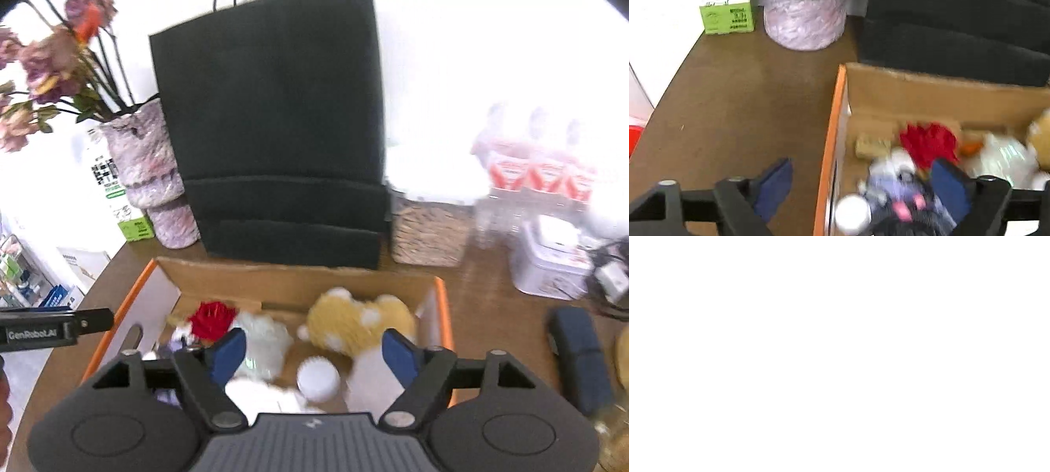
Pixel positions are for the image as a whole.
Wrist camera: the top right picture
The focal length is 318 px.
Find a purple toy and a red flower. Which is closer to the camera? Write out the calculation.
Purple toy: pixel (902, 204), depth: about 24.8 cm
Red flower: pixel (929, 140), depth: about 28.0 cm
Depths: 24.8 < 28.0
Closer to the camera: purple toy
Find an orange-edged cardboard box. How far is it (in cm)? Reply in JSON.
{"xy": [971, 90], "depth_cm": 29.7}
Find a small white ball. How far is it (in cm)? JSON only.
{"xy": [852, 215], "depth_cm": 24.7}
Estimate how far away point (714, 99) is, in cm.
33.1
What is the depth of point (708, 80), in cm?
34.8
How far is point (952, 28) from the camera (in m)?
0.346
